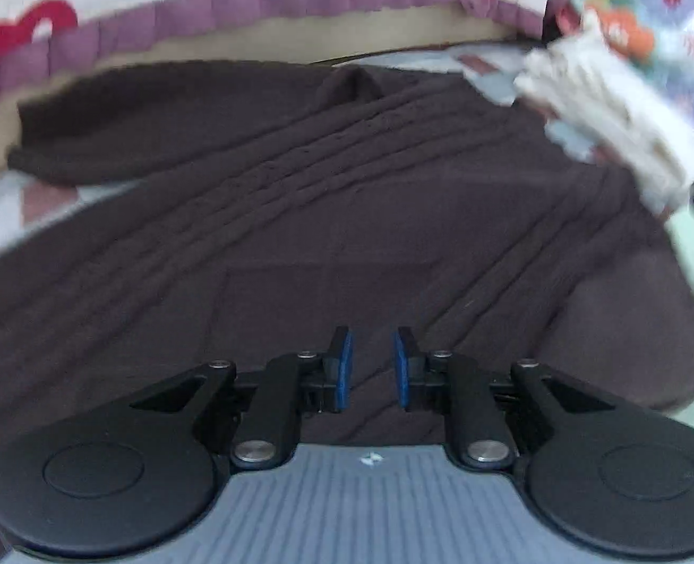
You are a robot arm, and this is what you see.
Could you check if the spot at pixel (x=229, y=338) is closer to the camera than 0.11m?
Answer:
nope
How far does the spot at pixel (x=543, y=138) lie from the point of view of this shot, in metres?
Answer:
0.393m, roughly.
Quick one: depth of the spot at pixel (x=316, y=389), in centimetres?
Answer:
Close to 9.8cm.
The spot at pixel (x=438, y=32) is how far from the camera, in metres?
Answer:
I'd say 0.527m.
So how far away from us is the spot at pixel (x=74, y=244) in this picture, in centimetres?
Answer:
Roughly 25.7cm from the viewpoint.
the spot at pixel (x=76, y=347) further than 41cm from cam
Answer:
nope
